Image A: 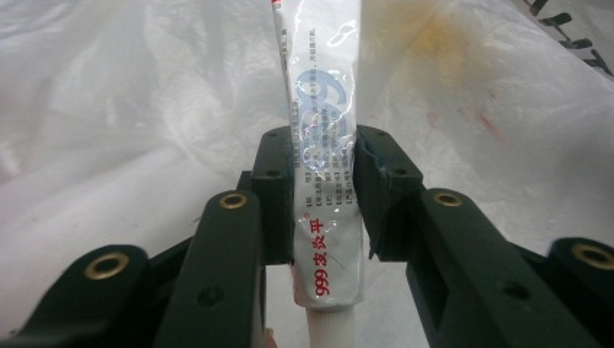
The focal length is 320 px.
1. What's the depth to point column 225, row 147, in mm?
about 192 mm
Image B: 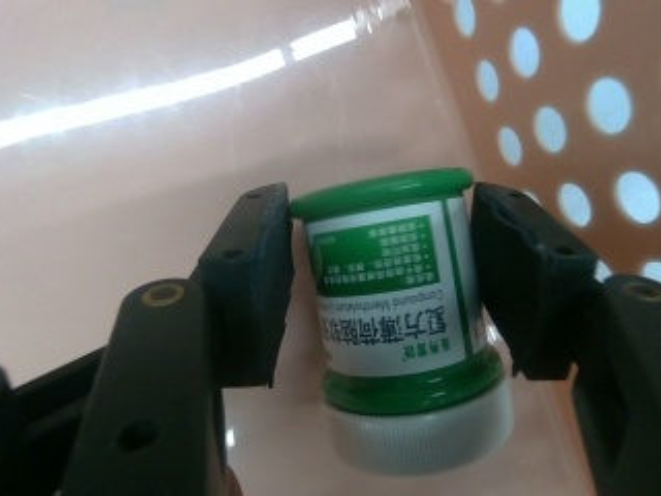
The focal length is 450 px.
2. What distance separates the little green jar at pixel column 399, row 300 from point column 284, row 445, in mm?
about 64 mm
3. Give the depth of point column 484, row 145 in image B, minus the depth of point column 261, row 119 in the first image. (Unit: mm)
-96 mm
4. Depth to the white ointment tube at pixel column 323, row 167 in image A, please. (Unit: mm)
about 93 mm
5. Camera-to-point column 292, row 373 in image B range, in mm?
about 119 mm
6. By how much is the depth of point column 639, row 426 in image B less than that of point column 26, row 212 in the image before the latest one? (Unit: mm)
112 mm
